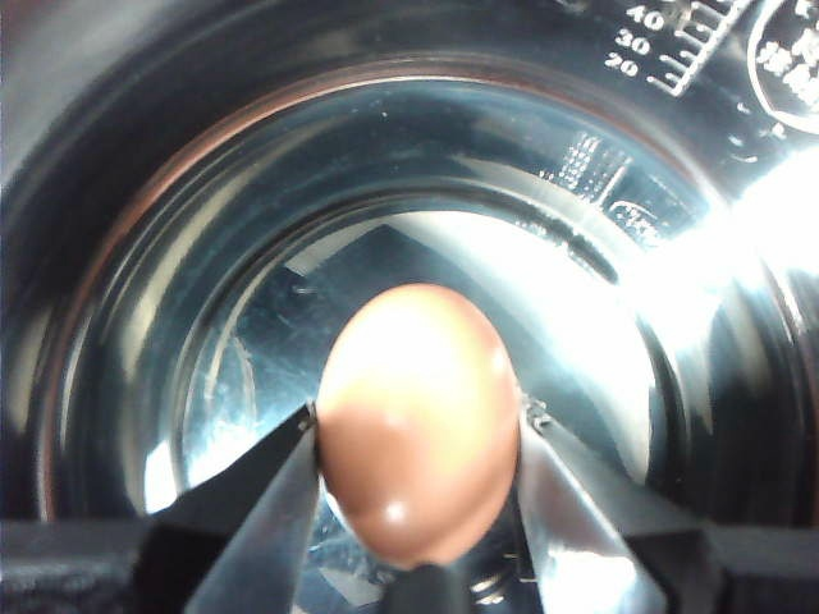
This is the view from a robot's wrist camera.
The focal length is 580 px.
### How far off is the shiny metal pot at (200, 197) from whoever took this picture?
Approximately 142 mm.

